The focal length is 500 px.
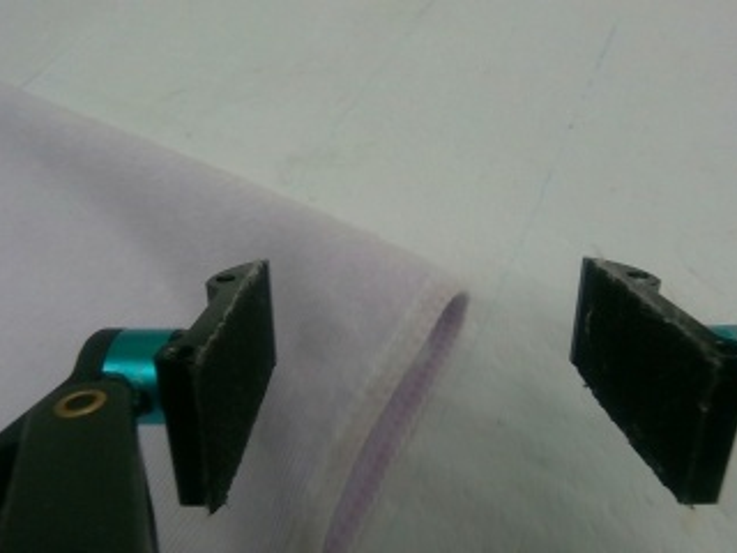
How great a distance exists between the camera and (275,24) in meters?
0.205

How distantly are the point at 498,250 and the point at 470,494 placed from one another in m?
0.064

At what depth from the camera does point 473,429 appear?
11.6 cm

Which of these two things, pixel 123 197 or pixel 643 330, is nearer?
pixel 643 330

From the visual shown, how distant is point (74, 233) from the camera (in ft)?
0.523

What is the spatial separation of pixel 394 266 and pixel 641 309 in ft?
0.229

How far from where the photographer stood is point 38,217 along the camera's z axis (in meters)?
0.165

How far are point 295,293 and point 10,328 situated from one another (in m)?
0.088

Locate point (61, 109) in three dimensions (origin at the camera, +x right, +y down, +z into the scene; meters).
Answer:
(-0.118, -0.064, 0.192)

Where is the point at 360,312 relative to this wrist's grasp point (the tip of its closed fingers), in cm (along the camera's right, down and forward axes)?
(-1.2, 0.2, 0.1)

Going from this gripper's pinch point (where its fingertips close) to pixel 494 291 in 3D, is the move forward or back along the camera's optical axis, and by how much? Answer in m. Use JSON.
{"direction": "forward", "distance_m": 0.021}

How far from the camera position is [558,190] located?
0.485 ft

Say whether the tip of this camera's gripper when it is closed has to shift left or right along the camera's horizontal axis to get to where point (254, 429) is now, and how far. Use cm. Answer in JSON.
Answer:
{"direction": "left", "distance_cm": 3.3}

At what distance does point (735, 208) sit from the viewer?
138mm

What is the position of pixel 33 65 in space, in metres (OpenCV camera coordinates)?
(-0.140, -0.088, 0.209)

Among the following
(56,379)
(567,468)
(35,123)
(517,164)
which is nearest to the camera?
(567,468)

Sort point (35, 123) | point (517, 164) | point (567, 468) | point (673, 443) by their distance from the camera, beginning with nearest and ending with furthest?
point (673, 443)
point (567, 468)
point (517, 164)
point (35, 123)

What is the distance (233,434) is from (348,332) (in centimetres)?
3.8

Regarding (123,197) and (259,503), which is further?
(123,197)

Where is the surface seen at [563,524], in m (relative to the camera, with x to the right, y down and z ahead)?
(0.041, 0.052, 0.104)

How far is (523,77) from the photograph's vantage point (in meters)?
0.174

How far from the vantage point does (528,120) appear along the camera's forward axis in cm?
16.3

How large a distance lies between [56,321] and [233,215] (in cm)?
5.8

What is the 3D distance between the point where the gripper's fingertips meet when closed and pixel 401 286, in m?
0.016

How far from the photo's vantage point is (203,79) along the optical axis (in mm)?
192

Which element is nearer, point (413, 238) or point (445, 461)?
point (445, 461)

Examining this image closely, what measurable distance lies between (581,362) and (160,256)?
119 mm
